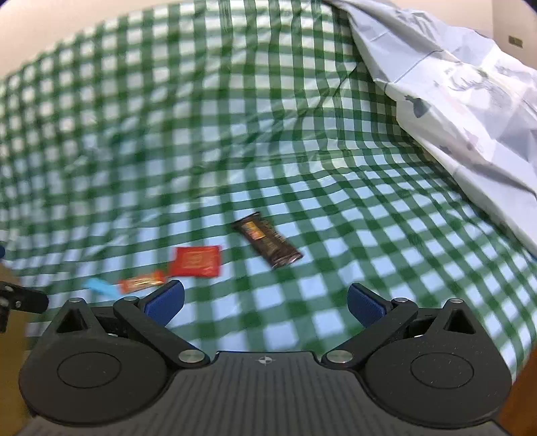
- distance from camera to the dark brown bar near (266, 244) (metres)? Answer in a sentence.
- Seen from the camera, the dark brown bar near (266, 244) lies at a depth of 0.365 m.
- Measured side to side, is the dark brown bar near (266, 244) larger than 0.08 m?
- No
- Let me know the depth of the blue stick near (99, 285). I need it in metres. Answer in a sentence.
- The camera is separated from the blue stick near (99, 285) by 0.323 m.
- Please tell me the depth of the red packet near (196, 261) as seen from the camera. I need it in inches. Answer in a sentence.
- The camera is separated from the red packet near (196, 261) by 14.2 in.
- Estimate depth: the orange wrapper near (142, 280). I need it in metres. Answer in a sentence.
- The distance between the lens and the orange wrapper near (142, 280) is 0.334 m.
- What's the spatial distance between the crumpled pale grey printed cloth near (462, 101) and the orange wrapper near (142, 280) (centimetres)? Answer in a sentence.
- The actual distance between the crumpled pale grey printed cloth near (462, 101) and the orange wrapper near (142, 280) is close to 84.2 cm.
